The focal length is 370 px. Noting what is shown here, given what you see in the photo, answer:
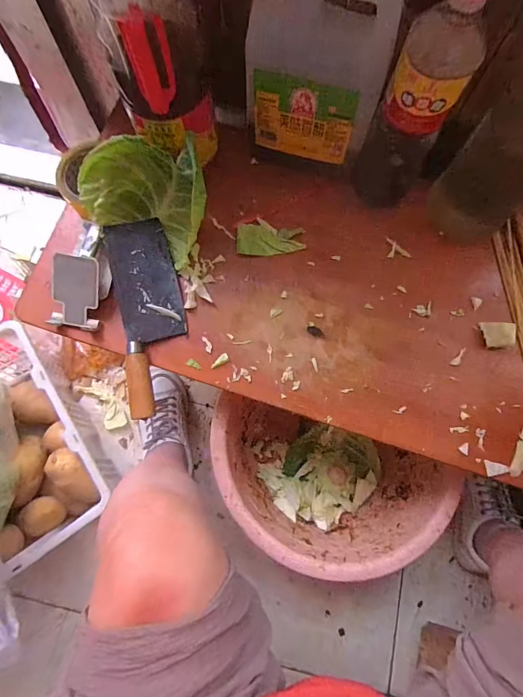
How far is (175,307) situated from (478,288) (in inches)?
16.52

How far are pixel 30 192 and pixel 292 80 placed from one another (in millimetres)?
724

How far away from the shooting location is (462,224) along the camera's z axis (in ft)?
1.691

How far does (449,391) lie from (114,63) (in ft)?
1.810

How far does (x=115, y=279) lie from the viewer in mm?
500

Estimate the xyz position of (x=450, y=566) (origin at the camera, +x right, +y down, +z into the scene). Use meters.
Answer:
(0.345, 0.398, 0.672)

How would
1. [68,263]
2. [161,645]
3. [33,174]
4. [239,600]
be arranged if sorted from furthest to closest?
[33,174]
[68,263]
[239,600]
[161,645]

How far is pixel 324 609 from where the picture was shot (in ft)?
2.150

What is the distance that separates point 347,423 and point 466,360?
0.590ft

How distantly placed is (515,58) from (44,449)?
0.864m

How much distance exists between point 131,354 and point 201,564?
276 mm

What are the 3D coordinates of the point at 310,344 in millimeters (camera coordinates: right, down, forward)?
(66, -6, 497)

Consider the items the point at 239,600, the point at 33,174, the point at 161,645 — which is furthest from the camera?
the point at 33,174

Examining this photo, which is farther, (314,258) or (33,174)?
(33,174)

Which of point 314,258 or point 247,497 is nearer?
point 314,258

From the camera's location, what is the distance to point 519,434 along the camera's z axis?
0.467m

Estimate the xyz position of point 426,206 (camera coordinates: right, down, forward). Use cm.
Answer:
(23.1, -19.8, 51.4)

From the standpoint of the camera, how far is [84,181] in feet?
1.541

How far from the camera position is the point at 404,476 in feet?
2.164

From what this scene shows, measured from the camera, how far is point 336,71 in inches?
17.18

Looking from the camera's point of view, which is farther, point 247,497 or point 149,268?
point 247,497

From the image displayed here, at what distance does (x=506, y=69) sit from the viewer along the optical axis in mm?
427

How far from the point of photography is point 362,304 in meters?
0.510
